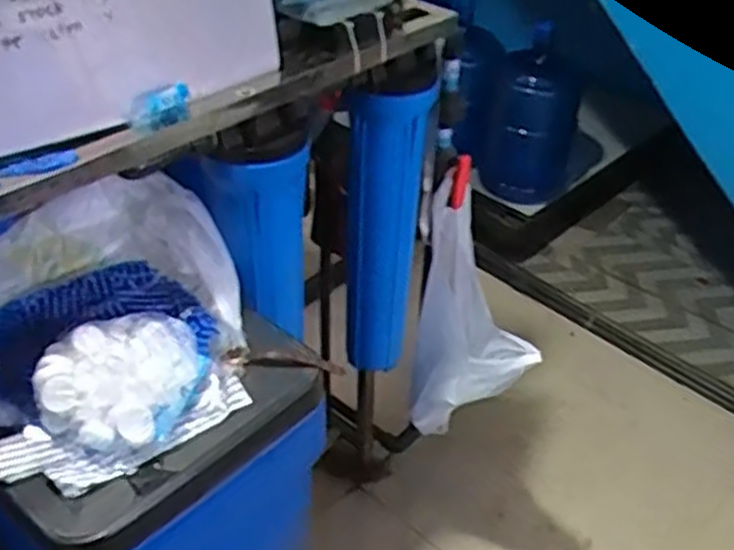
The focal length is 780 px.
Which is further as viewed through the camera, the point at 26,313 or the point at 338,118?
the point at 338,118

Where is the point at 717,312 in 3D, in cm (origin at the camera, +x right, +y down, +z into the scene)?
(97.0, 10.4, 215.3)

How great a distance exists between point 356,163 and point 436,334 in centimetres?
39.4

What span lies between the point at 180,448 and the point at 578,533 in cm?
108.6

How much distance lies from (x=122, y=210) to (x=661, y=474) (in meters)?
1.306

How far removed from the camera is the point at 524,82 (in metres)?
2.108

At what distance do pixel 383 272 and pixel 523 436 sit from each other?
75.1 centimetres

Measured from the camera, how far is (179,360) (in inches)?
30.93

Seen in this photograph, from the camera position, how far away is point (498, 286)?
2.151 metres

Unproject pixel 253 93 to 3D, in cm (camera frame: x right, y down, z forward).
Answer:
(-12.1, -19.2, 82.7)

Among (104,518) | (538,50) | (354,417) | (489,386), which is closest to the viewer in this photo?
(104,518)

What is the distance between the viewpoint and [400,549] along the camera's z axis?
1780 millimetres

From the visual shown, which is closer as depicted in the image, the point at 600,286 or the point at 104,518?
the point at 104,518

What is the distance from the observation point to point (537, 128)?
2.207m

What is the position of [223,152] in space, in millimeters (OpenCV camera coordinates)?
(-155, -133, 840)

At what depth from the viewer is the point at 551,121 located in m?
2.165

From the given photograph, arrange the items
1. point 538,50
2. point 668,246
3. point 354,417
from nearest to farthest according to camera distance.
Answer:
1. point 354,417
2. point 538,50
3. point 668,246

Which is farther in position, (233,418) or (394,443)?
(394,443)

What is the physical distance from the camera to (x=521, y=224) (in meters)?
2.345

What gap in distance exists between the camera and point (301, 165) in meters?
0.901

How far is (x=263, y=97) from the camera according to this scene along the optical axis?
841 millimetres

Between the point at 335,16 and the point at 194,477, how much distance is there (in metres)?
0.528

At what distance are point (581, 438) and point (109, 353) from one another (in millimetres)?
1303
